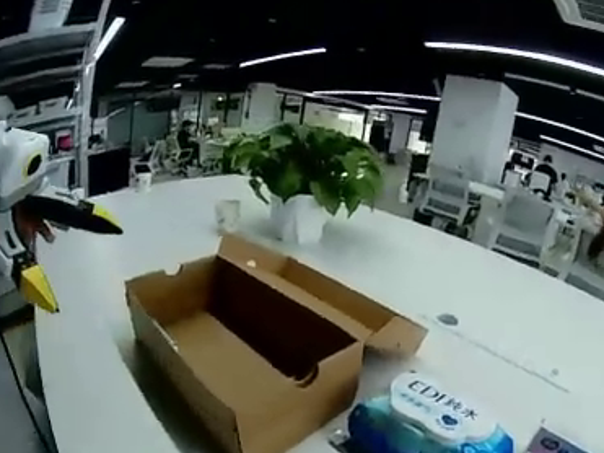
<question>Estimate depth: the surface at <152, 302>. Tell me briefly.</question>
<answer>Around 1.5ft.</answer>
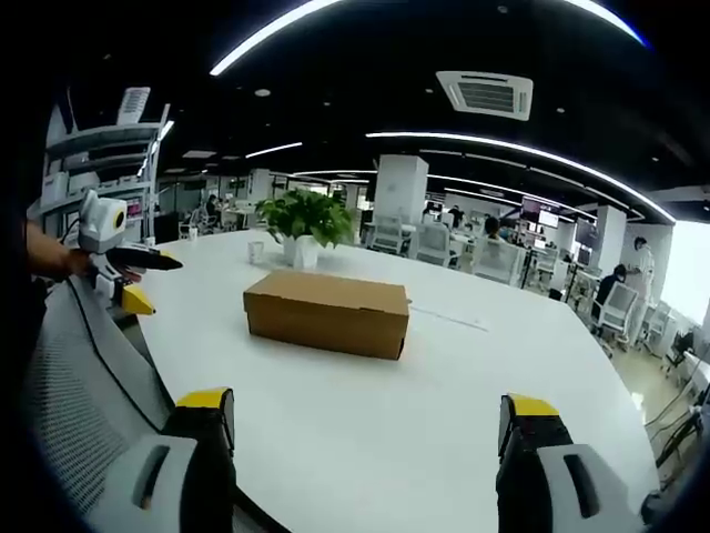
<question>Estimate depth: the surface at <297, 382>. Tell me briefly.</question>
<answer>Around 1.0ft.</answer>
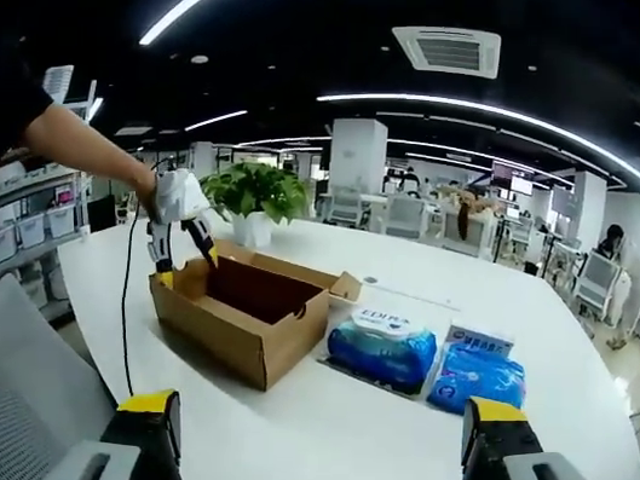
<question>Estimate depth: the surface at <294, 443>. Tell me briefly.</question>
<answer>Around 0.7ft.</answer>
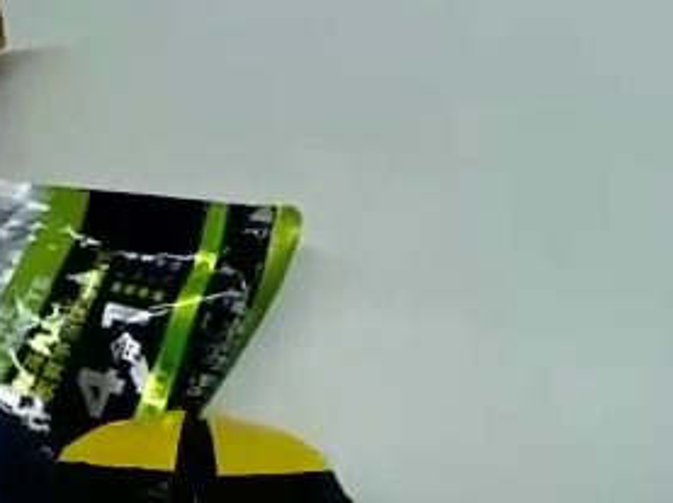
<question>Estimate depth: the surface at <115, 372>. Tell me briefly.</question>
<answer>Around 0.4ft.</answer>
